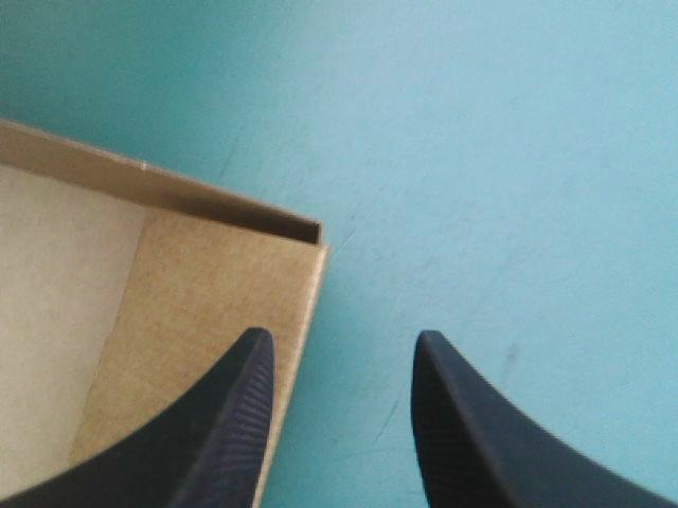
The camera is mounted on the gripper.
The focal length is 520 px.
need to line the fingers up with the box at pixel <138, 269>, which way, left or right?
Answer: left
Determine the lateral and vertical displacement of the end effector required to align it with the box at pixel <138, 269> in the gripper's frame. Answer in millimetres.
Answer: left: 110 mm; down: 48 mm
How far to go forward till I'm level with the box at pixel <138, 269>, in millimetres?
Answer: around 156 mm
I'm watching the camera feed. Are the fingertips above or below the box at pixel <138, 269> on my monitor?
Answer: below
